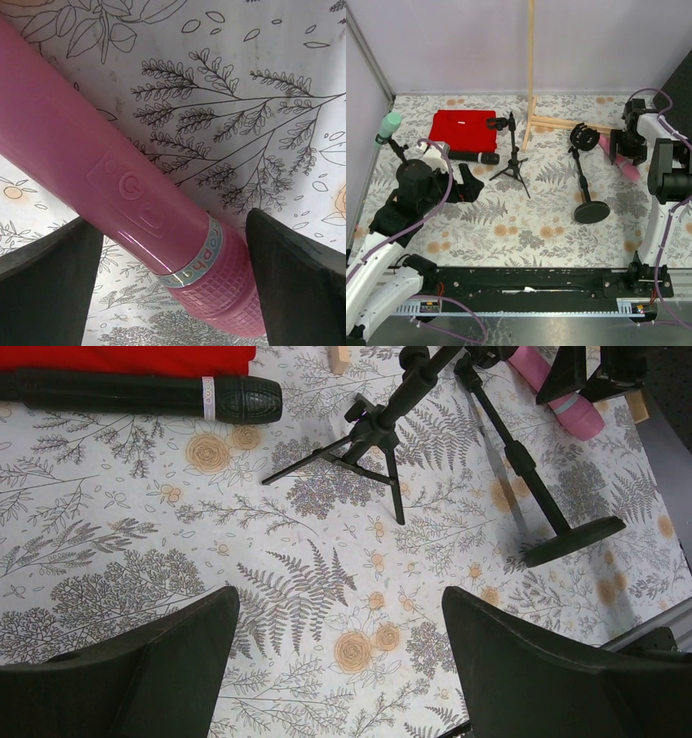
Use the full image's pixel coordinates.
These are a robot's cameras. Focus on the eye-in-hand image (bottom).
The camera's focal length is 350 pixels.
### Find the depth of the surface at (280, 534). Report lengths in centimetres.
About 34.3cm.

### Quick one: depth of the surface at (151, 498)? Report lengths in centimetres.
About 30.6cm.

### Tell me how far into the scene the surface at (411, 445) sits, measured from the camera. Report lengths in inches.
About 16.7in.

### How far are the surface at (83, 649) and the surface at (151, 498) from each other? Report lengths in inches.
About 10.3in.

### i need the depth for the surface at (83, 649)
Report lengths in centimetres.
About 7.9cm.

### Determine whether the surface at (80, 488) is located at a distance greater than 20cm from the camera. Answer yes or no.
Yes.

